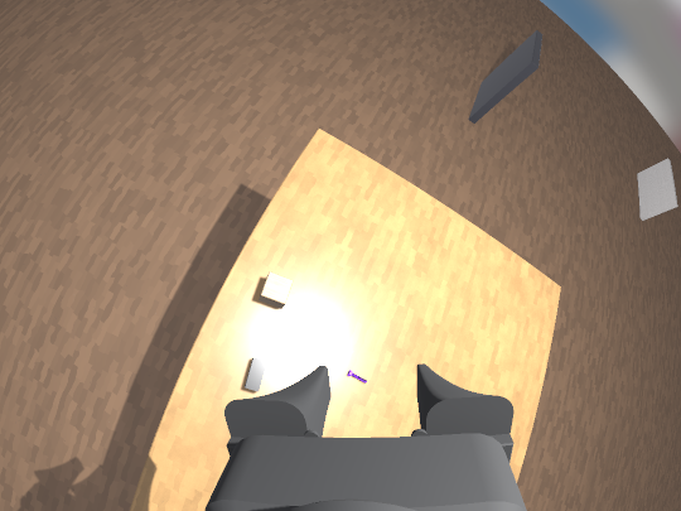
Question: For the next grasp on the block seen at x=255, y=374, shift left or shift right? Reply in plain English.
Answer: Should be left.

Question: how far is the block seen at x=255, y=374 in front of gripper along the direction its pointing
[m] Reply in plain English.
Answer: 0.321 metres more.

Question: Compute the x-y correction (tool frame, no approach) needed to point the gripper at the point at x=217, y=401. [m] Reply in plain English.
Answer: The offset is 0.253 metres to the left and 0.225 metres down.

